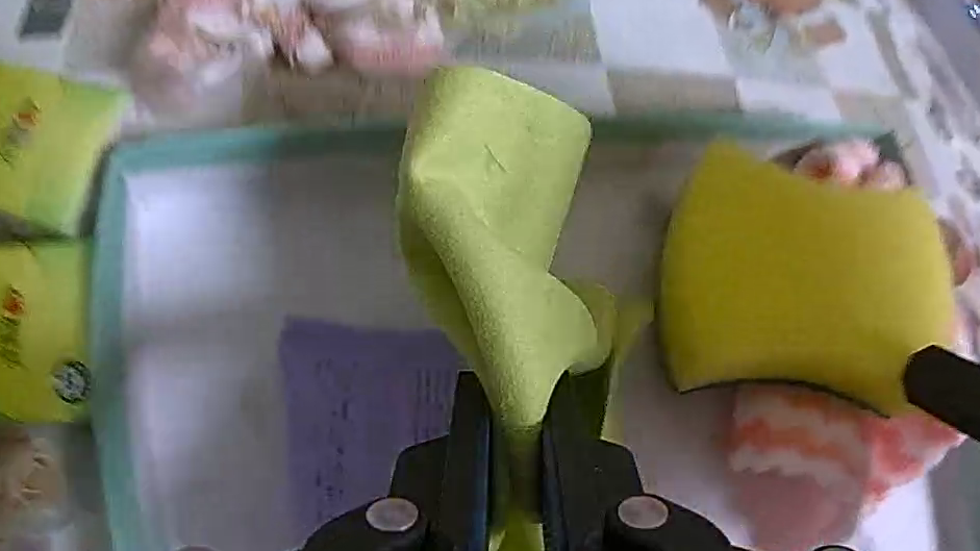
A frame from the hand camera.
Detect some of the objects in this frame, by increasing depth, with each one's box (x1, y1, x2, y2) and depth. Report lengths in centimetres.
purple paper: [278, 319, 462, 533], 16.4 cm
yellow sponge: [659, 143, 955, 412], 16.8 cm

